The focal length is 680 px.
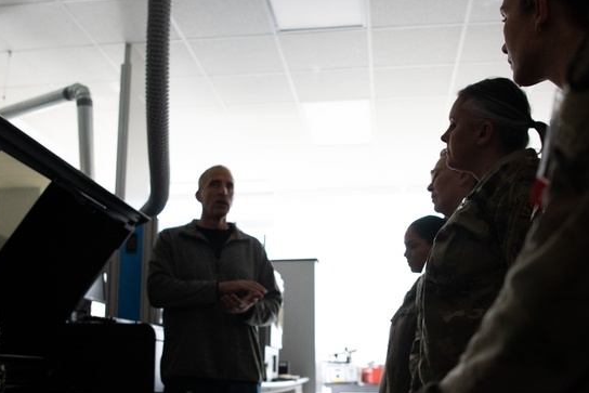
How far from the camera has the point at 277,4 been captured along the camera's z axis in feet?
12.8

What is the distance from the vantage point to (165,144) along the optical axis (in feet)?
10.4

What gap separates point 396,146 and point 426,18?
2236 millimetres

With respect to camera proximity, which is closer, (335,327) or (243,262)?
(243,262)

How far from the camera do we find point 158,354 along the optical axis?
89.6 inches

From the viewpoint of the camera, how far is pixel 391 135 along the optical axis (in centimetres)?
593

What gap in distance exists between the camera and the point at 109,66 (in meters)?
4.62

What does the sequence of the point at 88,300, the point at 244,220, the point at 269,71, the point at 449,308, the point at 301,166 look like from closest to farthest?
the point at 449,308 → the point at 88,300 → the point at 269,71 → the point at 301,166 → the point at 244,220

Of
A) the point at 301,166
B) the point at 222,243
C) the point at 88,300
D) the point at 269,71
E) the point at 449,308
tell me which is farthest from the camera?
the point at 301,166

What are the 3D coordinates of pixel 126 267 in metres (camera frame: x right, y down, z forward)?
(-0.82, 0.35, 3.27)

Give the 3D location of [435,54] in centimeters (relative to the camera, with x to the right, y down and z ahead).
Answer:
(91, -91, 450)

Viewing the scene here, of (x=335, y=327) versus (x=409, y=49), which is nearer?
(x=409, y=49)

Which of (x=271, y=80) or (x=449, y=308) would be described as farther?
(x=271, y=80)

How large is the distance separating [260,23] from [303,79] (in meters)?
0.81

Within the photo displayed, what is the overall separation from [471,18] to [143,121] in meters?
2.08

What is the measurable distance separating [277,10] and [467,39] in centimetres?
123

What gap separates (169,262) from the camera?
2.54 meters

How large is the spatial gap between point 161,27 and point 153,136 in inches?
19.1

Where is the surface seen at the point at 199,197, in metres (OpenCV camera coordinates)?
(-0.37, 0.01, 2.67)

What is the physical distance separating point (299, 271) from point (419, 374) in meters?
3.93

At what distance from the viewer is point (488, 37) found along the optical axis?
14.1 feet

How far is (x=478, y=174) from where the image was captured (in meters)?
1.37

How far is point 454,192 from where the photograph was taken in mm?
1779
